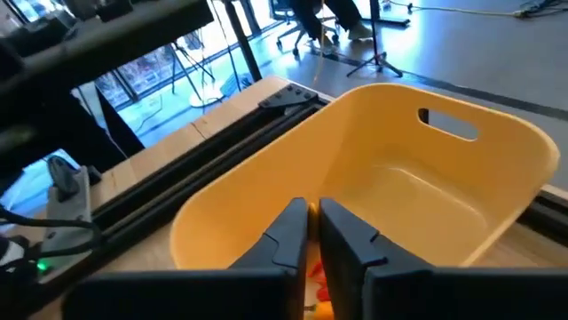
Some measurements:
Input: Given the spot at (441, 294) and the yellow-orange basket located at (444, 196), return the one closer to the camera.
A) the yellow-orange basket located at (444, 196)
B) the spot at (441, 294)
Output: B
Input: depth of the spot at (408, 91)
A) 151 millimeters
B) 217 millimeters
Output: B
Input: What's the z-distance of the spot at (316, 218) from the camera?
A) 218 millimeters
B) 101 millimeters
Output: B
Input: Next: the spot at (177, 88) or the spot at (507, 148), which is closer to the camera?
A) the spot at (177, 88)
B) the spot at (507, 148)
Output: B
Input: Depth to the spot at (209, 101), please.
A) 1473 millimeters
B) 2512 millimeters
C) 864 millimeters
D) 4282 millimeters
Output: B
